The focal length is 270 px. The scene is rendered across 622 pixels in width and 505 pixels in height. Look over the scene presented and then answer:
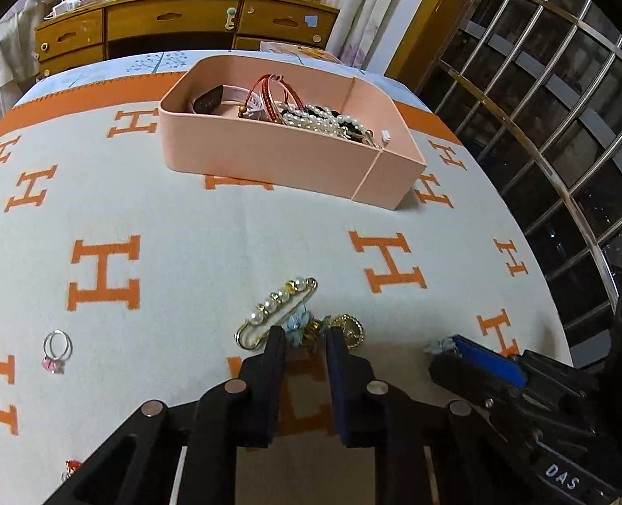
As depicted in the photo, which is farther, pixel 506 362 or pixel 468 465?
pixel 506 362

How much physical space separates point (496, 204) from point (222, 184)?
1.026 ft

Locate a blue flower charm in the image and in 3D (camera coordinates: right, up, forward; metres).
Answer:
[298, 323], at (-0.006, -0.035, 0.130)

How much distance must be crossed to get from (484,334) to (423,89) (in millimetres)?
882

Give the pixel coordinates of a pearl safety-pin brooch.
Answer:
[278, 306]

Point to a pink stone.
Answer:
(57, 350)

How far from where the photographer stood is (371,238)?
7.12 inches

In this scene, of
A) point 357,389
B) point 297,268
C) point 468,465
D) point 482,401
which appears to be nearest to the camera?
point 468,465

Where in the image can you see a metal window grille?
[569,122]

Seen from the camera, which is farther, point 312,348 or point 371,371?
point 312,348

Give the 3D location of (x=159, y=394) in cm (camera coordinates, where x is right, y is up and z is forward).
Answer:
(-6.7, -6.3, 9.6)

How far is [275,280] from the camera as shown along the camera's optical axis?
0.472 ft

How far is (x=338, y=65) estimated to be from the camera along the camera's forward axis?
1.276ft

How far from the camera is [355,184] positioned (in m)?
0.183

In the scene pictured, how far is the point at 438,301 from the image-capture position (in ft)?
0.559

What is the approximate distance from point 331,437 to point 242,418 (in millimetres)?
63

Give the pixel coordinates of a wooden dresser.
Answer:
(179, 15)

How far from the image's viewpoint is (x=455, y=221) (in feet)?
0.747

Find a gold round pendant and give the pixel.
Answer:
(349, 328)

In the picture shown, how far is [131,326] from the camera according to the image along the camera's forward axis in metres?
0.107

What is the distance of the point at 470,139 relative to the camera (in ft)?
2.025

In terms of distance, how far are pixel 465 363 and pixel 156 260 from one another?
17.0 centimetres

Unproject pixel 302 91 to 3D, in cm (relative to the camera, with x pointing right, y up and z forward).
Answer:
(-0.7, 16.1, 23.8)
